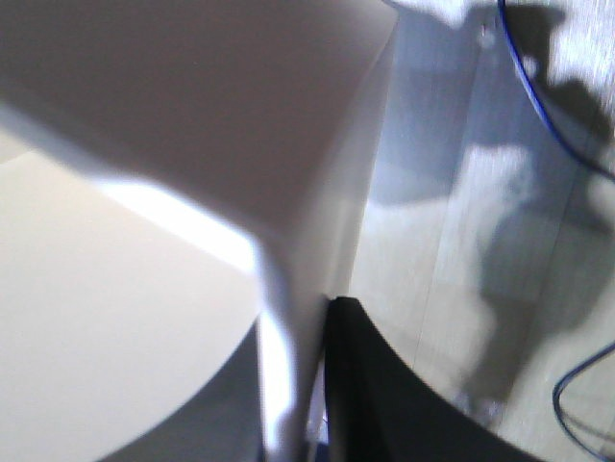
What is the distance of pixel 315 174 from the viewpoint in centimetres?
8.3

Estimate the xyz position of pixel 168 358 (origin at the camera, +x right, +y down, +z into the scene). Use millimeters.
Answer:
(-70, 72, 244)

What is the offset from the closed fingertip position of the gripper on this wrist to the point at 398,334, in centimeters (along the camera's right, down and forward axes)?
(14.5, 15.7, 63.7)

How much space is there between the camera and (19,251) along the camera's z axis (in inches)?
11.35

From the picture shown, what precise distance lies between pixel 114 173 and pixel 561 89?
22.19 inches

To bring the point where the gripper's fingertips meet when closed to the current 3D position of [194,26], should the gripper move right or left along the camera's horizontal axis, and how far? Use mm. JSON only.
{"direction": "left", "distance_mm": 25}

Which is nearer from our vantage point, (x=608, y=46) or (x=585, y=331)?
(x=608, y=46)

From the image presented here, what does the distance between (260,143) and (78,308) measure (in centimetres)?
21.9

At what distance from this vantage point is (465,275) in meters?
0.65

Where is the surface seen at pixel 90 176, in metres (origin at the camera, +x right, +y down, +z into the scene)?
(-0.030, -0.006, 0.067)

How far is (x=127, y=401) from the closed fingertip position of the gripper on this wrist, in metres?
0.14

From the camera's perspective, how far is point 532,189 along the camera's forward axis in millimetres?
577

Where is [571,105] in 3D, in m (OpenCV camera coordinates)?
(0.290, -0.122, 0.526)

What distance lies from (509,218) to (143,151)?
0.60 meters

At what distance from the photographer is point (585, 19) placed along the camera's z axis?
489 mm

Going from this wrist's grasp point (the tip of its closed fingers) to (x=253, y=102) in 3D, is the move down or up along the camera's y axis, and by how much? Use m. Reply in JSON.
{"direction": "up", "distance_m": 0.053}

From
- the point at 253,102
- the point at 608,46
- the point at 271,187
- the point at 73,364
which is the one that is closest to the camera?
the point at 271,187

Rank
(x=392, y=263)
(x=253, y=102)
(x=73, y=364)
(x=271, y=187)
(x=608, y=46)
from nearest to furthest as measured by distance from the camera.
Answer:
(x=271, y=187) → (x=253, y=102) → (x=73, y=364) → (x=608, y=46) → (x=392, y=263)

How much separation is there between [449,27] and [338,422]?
1.722 feet

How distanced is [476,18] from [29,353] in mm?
507

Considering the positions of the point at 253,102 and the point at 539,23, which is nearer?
the point at 253,102

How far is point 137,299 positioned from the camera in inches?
10.62

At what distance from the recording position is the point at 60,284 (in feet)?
0.89

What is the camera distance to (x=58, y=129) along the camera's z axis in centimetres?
7.4

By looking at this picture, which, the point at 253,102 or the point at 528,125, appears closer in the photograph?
the point at 253,102

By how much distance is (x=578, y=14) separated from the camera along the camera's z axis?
488 mm

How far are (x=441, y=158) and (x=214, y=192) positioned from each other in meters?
0.57
